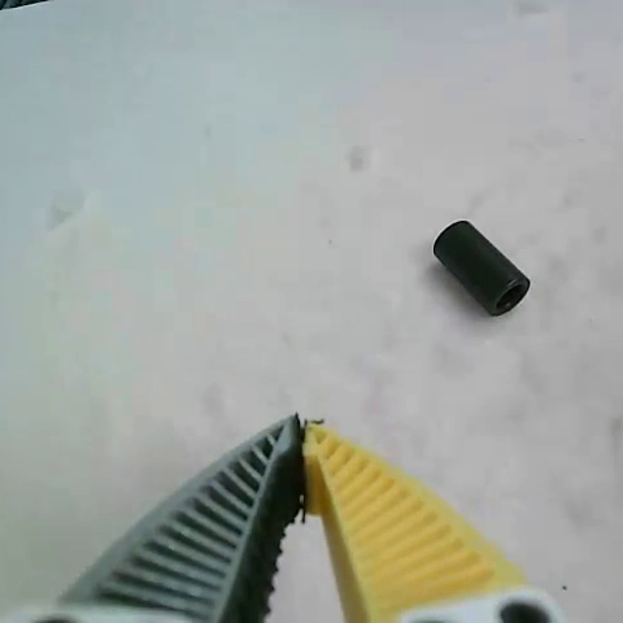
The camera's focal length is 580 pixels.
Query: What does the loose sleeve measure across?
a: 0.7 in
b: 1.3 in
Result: a
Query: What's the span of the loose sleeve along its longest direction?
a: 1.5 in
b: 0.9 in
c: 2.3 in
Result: a
